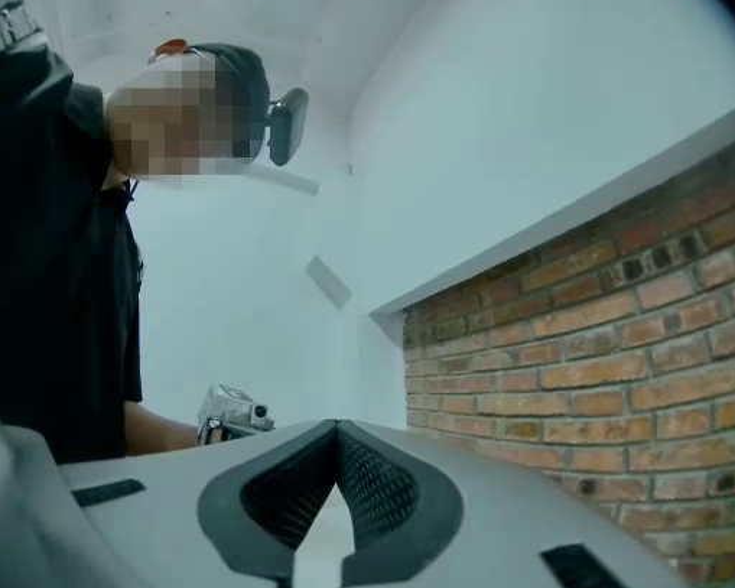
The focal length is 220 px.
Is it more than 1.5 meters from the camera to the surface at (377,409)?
no
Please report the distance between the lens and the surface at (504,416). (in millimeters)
327 millimeters.
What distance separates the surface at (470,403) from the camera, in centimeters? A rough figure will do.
39 centimeters, roughly.
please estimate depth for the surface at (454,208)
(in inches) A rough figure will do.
18 inches from the camera.
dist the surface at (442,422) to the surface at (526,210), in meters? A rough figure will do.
Estimated: 0.45 meters.
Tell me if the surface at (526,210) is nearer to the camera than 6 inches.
no
